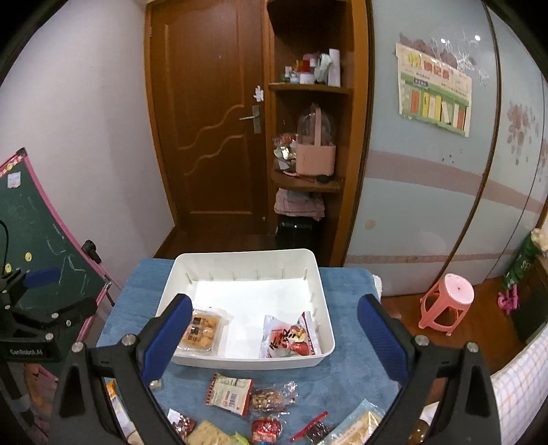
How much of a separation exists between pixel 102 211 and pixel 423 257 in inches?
72.03

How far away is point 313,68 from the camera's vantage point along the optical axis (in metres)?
0.775

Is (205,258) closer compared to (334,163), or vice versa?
(205,258)

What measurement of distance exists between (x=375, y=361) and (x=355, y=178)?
0.621 meters

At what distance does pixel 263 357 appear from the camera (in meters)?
0.337

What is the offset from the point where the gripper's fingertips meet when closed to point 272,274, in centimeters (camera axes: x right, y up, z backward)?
(-0.5, -5.6, -36.3)

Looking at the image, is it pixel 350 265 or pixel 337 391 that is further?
pixel 350 265

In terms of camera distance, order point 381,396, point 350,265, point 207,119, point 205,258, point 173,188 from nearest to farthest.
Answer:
point 381,396 → point 205,258 → point 350,265 → point 207,119 → point 173,188

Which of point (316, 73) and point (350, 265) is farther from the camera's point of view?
point (350, 265)

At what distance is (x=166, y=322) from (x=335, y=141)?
3.045 ft

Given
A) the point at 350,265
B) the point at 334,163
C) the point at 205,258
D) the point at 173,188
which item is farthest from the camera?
the point at 173,188

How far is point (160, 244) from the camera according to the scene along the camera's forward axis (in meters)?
1.514

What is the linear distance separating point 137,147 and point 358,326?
153.4 centimetres

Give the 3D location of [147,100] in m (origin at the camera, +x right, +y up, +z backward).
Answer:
(-0.914, 0.975, -1.060)

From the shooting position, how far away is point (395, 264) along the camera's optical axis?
101.3cm

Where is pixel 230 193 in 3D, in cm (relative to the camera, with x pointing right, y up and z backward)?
(-33.3, 32.1, -154.1)

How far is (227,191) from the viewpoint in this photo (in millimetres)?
1529

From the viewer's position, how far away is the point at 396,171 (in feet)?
2.302

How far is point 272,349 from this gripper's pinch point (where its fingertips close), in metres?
0.256

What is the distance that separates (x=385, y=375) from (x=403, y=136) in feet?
2.514

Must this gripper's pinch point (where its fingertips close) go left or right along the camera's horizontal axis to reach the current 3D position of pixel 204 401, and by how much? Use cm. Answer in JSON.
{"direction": "left", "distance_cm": 12.4}

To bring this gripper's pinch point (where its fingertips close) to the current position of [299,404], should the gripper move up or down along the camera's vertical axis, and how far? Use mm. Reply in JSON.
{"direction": "down", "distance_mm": 251}

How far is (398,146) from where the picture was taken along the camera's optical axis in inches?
25.19

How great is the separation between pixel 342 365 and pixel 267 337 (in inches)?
6.08

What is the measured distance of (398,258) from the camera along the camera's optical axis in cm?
98.6

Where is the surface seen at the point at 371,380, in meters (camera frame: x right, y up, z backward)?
(0.181, -0.269, -0.289)

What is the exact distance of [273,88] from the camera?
63.8 cm
